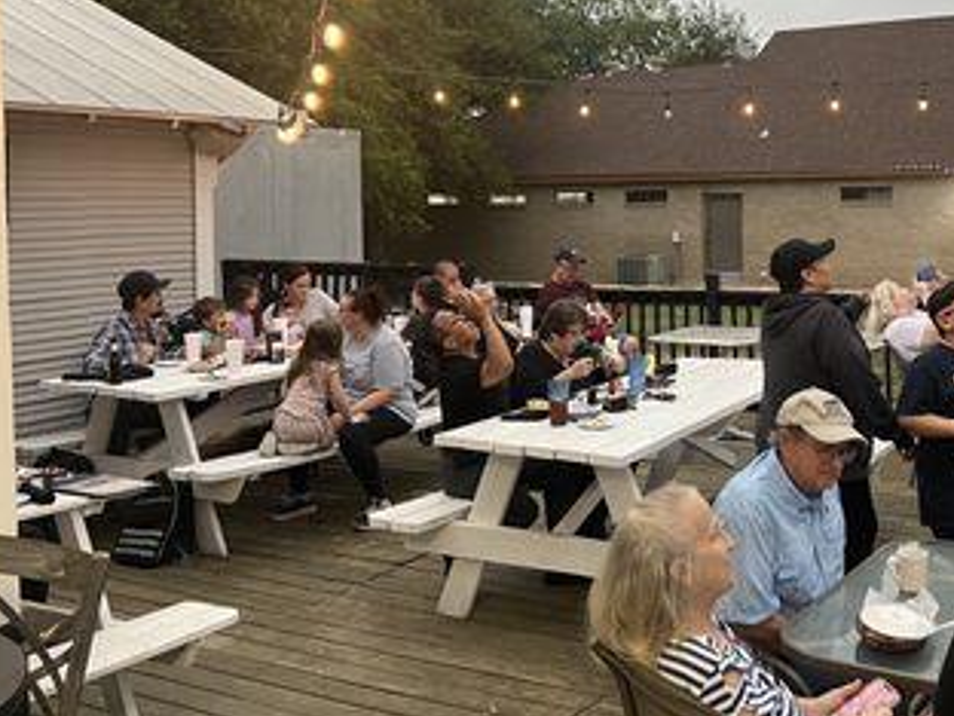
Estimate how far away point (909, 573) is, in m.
3.061
